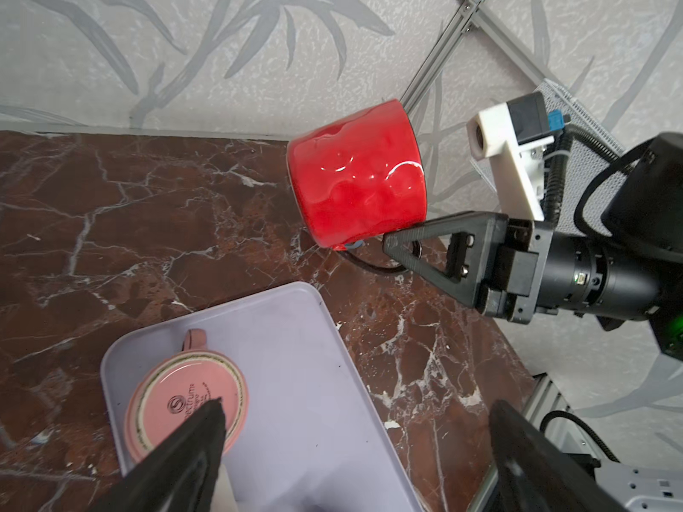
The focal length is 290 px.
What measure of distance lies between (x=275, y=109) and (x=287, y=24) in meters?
0.152

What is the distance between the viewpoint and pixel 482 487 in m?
0.440

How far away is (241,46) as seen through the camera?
486mm

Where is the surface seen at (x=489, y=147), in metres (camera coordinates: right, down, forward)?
(0.106, -0.073, 0.198)

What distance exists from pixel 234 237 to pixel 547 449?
1.506ft

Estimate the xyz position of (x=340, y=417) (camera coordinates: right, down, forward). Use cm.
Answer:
(0.0, 20.7, 39.6)

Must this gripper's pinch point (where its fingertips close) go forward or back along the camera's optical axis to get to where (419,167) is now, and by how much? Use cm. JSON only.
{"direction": "forward", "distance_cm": 8.6}

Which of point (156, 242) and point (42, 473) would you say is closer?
point (42, 473)

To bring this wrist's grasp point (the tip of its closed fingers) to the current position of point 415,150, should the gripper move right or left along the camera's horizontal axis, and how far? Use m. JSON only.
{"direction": "right", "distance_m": 0.042}

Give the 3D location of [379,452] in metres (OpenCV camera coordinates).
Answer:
(0.053, 0.253, 0.395)

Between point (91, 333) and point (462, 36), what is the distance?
841mm

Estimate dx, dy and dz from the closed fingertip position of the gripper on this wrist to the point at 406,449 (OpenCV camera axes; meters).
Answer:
(0.091, 0.216, 0.324)

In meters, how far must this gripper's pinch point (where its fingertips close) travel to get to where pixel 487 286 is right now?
0.141

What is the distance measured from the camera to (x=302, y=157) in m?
0.189

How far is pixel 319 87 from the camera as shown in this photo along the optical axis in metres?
0.625

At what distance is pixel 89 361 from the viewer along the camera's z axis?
1.032 ft

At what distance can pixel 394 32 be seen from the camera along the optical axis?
1.980ft

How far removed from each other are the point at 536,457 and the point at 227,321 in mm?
383

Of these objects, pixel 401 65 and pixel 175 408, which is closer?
pixel 175 408

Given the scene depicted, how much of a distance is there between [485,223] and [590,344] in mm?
621

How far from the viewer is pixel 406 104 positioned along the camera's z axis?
0.771m

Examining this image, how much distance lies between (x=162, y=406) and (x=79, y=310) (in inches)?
7.48

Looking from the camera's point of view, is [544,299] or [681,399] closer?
[544,299]

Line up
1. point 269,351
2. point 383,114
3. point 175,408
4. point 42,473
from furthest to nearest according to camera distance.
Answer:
point 269,351
point 42,473
point 175,408
point 383,114

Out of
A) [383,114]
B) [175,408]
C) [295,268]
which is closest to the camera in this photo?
[383,114]

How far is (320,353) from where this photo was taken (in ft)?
1.414

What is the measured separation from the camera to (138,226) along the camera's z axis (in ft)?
1.333
